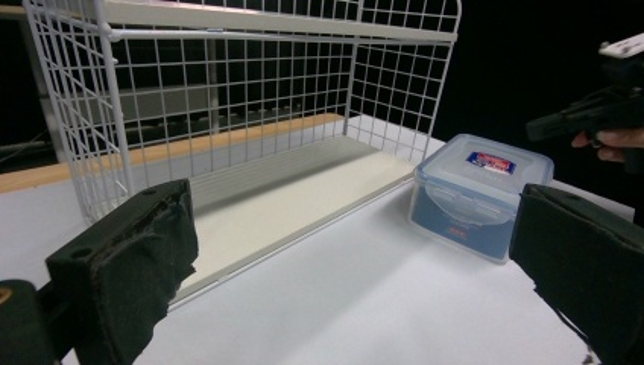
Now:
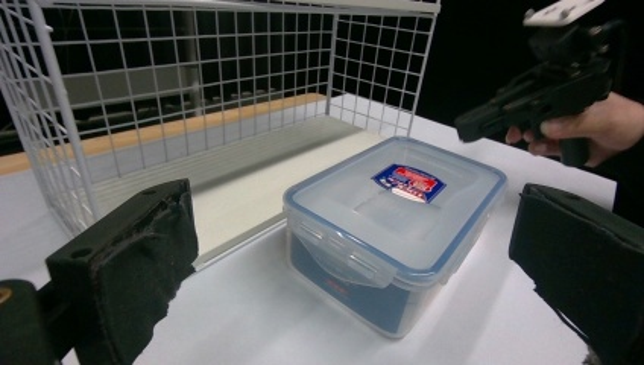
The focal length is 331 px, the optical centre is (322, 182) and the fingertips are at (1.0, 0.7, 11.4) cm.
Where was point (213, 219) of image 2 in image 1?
[237, 233]
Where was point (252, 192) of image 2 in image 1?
[274, 208]
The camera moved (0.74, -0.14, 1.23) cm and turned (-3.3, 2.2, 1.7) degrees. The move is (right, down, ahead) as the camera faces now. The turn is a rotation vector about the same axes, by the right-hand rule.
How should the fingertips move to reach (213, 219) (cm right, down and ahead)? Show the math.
In image 1: (237, 233)
Lens distortion: small
Without the rotation = (237, 233) rotated by (3.3, -2.2, -1.7) degrees = (225, 217)
Shift in x = 225 - 213 = 12 px
Pixels from centre = 225 - 322 = -97 px
Depth = (focal length · move right - pixels from centre · move ahead) / shift = (331 · 0.74 - (-97) · 1.23) / 12 = (244.94 - (-119.31)) / 12 = 364.25 / 12 = 30.4 cm
Right of the camera = (x - centre x) · depth / focal length = (213 - 322) · 30.4 / 331 = -10.0 cm
Down from the camera = (y - centre y) · depth / focal length = (219 - 182) · 30.4 / 331 = 3.4 cm
From the fingertips = (right, down, depth) - fingertips = (-10.0, 3.4, 30.4) - (1.0, 0.7, 11.4) = (-11.0, 2.7, 19.0) cm
Would the fingertips close on that exact spot? no
